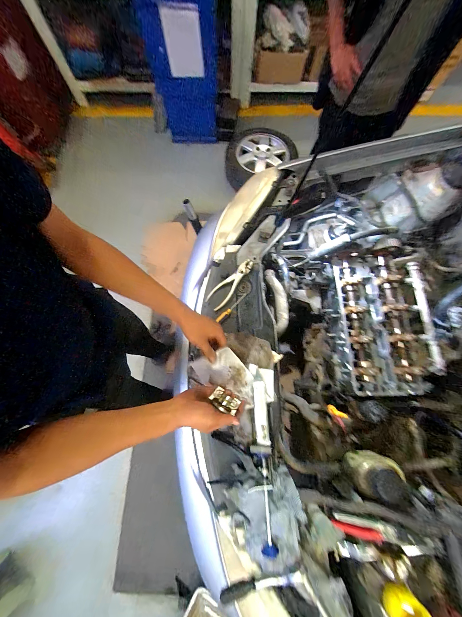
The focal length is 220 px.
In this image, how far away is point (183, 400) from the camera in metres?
0.45

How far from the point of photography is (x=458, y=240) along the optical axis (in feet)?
2.67

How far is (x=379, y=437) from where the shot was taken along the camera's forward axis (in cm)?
72.1

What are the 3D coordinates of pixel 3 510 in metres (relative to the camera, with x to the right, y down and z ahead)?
(-1.368, 1.213, 1.306)

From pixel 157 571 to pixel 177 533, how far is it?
178 mm

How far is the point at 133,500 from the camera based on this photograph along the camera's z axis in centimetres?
148.8

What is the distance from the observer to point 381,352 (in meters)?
0.67

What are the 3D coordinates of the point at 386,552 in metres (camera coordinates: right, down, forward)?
(0.346, 0.542, 0.483)

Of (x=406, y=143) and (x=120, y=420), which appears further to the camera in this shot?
(x=406, y=143)

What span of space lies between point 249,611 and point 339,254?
1.02 m

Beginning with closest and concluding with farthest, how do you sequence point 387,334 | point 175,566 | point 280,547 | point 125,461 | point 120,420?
point 120,420, point 280,547, point 387,334, point 175,566, point 125,461

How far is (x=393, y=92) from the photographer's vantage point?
88.8 cm

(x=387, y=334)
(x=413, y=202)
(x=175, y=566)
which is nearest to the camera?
(x=387, y=334)

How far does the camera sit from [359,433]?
0.74m

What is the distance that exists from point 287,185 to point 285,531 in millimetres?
969

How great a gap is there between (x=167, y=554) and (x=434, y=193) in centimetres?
214.6

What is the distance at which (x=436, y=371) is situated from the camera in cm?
63.2

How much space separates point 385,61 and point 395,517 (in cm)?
130.7

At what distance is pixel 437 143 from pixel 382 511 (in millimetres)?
1087

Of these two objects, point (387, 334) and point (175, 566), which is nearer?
point (387, 334)

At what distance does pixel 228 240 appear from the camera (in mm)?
772

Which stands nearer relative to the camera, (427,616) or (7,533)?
(427,616)

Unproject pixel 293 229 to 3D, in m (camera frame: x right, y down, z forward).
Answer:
(0.289, -0.367, 1.012)
